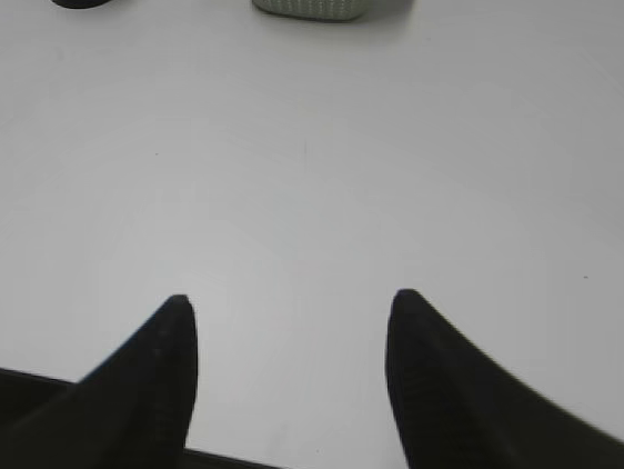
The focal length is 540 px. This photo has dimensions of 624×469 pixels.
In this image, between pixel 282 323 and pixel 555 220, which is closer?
pixel 282 323

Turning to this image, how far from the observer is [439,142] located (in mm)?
437

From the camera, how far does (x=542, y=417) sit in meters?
0.075

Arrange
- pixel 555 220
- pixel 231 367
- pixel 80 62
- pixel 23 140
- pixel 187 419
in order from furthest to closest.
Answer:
pixel 80 62
pixel 23 140
pixel 555 220
pixel 231 367
pixel 187 419

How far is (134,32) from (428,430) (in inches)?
19.73

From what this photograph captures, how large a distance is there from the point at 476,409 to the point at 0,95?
19.82 inches

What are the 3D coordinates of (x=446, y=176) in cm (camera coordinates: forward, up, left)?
(42.1, 4.5, -10.4)

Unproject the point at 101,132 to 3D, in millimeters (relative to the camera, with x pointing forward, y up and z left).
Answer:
(441, 83, 172)

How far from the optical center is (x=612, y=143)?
0.439m

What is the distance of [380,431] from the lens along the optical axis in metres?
0.325

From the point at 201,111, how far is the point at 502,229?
25.6 centimetres

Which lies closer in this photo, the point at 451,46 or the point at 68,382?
the point at 68,382

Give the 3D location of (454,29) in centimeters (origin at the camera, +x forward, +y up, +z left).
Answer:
(50.7, 19.0, -13.2)

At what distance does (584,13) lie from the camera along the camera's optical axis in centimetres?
51.7

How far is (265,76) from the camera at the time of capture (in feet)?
1.562

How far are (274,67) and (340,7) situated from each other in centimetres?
8.3

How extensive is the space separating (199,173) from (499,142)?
239mm

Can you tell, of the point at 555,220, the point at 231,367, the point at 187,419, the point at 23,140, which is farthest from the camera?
the point at 23,140

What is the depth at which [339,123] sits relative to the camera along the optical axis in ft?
1.468

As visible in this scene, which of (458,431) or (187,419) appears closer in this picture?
(458,431)

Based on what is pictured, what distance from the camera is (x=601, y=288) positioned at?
0.374 m

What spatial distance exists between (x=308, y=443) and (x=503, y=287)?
0.166 metres

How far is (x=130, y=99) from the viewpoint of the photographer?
1.511 ft
